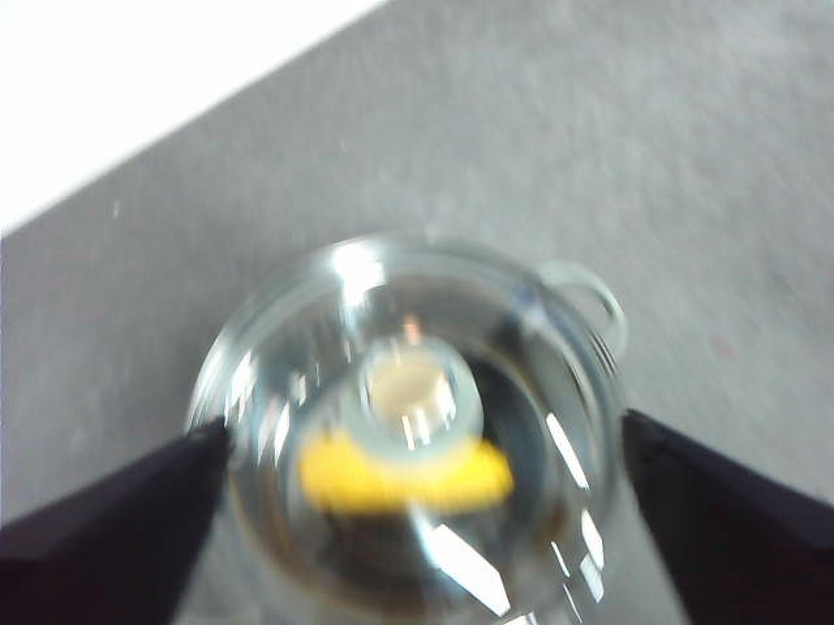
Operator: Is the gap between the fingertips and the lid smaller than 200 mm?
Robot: yes
